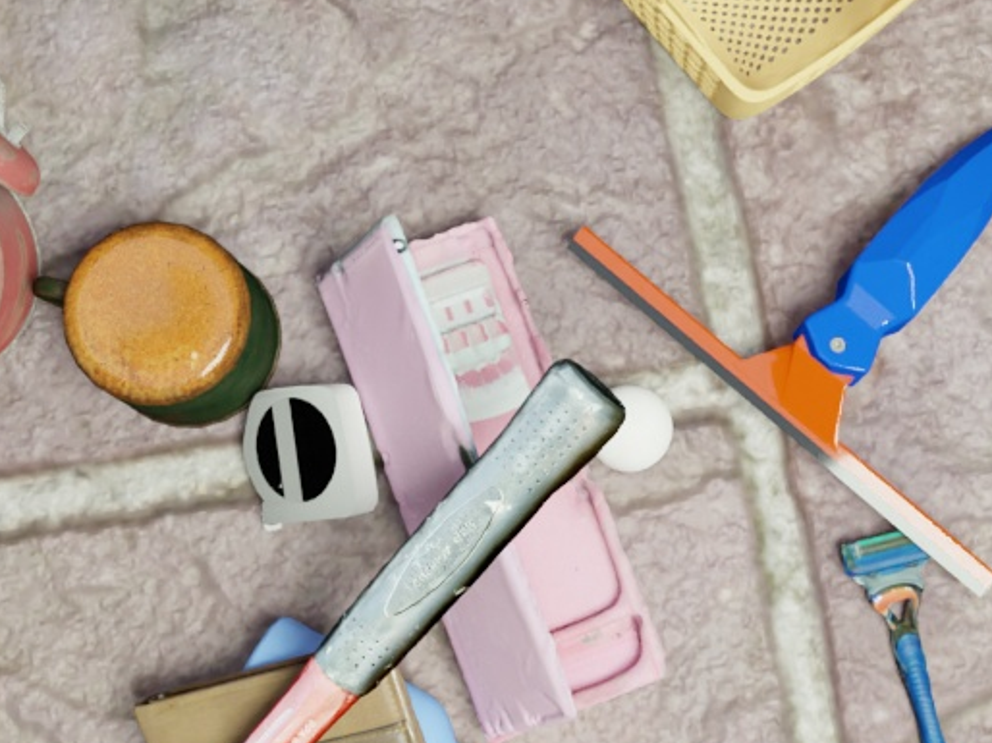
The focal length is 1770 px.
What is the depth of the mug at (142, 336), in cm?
79.7
